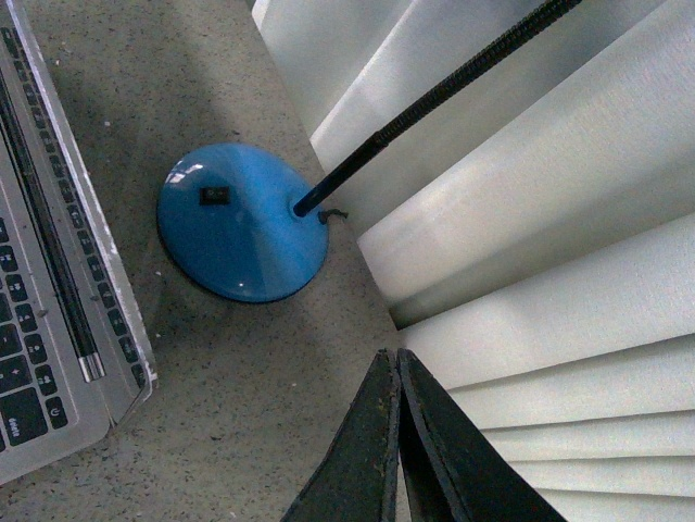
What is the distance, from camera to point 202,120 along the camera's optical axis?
1.238 feet

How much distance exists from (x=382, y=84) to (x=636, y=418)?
291 mm

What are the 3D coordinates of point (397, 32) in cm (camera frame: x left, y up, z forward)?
(-3.6, 17.2, 31.5)

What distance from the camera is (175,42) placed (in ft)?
1.29

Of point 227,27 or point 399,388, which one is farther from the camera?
point 227,27

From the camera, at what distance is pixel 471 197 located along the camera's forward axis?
301mm

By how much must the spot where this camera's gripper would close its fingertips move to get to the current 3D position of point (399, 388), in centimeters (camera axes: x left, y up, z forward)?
(-0.2, -0.2, -1.5)

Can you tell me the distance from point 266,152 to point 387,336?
0.20 meters

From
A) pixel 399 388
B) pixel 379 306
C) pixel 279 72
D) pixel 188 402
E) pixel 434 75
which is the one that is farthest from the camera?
pixel 279 72

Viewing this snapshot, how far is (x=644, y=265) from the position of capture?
0.23m

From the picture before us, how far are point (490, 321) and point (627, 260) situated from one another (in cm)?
10.7

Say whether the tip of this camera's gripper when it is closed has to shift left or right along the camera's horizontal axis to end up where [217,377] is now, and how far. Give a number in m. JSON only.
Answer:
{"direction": "left", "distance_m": 0.099}

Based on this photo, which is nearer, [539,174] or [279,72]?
[539,174]

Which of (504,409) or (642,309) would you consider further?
(504,409)

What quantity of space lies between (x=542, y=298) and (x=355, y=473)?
0.851 feet

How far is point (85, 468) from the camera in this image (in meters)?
0.24

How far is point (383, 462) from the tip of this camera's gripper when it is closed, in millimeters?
36

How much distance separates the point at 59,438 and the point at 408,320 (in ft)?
0.98

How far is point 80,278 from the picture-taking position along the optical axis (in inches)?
10.78

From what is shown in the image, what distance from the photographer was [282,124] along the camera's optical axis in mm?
426

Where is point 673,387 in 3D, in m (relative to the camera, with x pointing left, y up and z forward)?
(-0.173, -0.064, 0.227)

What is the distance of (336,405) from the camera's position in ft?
1.12

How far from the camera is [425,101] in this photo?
240mm

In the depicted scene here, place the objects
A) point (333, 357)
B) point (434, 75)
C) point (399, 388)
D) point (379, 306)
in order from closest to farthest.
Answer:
point (399, 388)
point (434, 75)
point (333, 357)
point (379, 306)

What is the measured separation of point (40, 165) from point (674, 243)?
0.39 meters

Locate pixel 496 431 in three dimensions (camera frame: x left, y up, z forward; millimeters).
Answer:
(-118, -131, 341)

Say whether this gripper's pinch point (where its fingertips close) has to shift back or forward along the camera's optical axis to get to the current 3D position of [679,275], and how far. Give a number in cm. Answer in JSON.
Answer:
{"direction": "forward", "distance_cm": 11.6}
